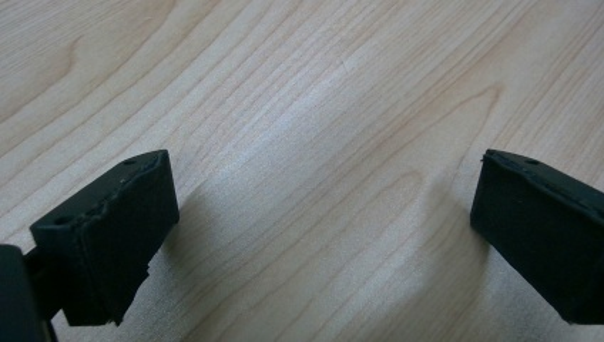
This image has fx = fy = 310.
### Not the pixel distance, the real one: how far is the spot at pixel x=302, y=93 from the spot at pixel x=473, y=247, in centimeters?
Approx. 7.7cm.

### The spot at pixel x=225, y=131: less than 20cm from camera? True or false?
True.

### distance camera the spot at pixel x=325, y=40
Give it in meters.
Approx. 0.124m.

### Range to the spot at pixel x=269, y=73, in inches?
Approx. 4.7in.

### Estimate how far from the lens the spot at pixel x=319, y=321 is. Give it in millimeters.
Approx. 87mm.

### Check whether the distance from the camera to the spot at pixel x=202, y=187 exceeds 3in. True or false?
True.

